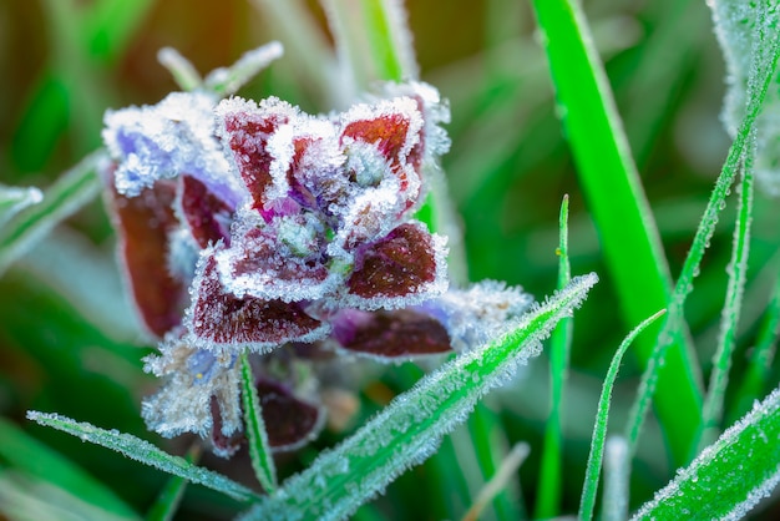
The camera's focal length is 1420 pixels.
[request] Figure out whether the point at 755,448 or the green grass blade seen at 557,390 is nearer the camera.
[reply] The point at 755,448.
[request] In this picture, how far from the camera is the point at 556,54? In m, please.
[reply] 0.157m.
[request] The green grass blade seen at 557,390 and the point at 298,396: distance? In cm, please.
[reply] 2.8cm.
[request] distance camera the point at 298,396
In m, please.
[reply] 0.156m.
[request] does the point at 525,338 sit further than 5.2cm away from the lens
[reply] Yes.
